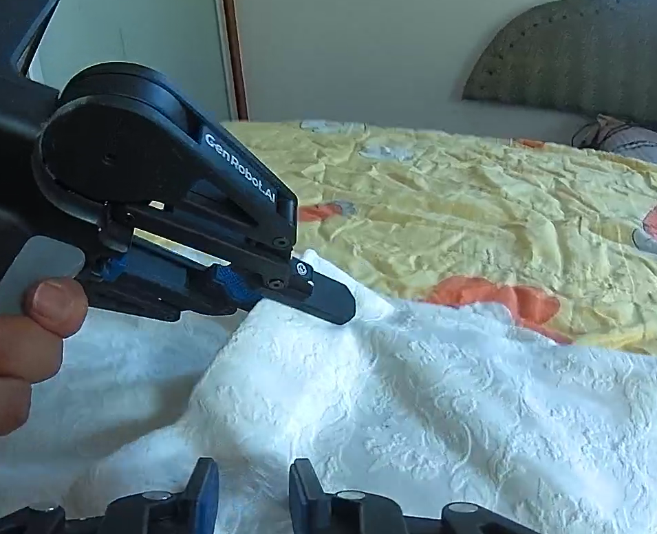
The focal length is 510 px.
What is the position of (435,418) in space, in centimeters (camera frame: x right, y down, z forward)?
(4.2, 5.6, 18.7)

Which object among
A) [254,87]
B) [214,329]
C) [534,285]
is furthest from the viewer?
[254,87]

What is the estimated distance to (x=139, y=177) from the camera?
0.479ft

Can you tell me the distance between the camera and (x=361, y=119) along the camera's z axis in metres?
1.539

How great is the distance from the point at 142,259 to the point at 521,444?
6.30 inches

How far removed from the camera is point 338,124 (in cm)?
78.7

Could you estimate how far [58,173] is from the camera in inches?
5.49

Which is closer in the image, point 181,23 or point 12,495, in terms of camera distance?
point 12,495

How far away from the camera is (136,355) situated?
23.2 cm

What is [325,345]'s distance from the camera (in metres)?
0.208

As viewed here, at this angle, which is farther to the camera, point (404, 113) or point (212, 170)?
point (404, 113)

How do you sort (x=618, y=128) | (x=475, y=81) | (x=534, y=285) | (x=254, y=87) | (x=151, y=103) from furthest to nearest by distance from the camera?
(x=254, y=87) → (x=475, y=81) → (x=618, y=128) → (x=534, y=285) → (x=151, y=103)

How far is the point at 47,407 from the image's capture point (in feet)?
0.650

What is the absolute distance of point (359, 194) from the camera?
1.510 ft

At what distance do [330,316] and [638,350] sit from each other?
171 mm

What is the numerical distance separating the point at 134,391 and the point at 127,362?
0.93 inches

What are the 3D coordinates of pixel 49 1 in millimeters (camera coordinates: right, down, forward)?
(-98, -105, 154)

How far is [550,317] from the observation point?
0.269 meters

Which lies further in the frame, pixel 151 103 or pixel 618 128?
pixel 618 128

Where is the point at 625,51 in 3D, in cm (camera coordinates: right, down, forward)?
(83.0, -61.9, 116.0)

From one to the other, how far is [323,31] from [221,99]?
0.416m

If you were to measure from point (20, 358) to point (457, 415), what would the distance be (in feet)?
0.505

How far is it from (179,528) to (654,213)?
514mm
